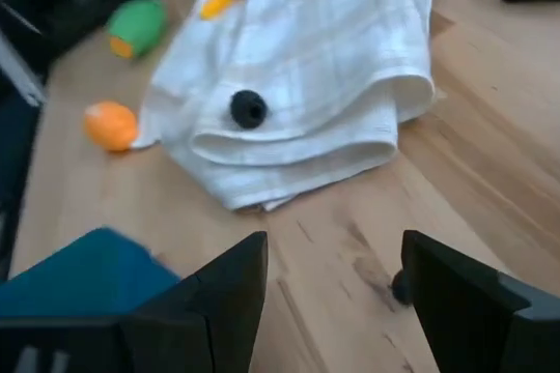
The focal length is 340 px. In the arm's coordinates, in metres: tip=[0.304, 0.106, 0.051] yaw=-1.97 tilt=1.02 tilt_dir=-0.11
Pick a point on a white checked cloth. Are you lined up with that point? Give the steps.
White checked cloth: at (329, 56)
Spot straight below the gripper: (386, 296)
Offset right in the image ≈ -0.012 m
Offset up in the image ≈ 0.151 m
Image right, in the arm's axes = (cos(yaw), sin(yaw)) = (cos(-1.97), sin(-1.97)) = (-0.389, -0.921)
Image up, in the arm's axes = (-sin(yaw), cos(yaw)) = (0.921, -0.389)
Move = offset right × image right + offset up × image up = -0.012 × (-0.389, -0.921) + 0.151 × (0.921, -0.389) = (0.144, -0.048) m
Target = tip + move = (0.304, 0.106) + (0.144, -0.048) = (0.448, 0.058) m
Length of the move = √(0.144² + (-0.048)²) = 0.152 m
Lined up (within 0.02 m)? 0.152 ≥ 0.02, so no
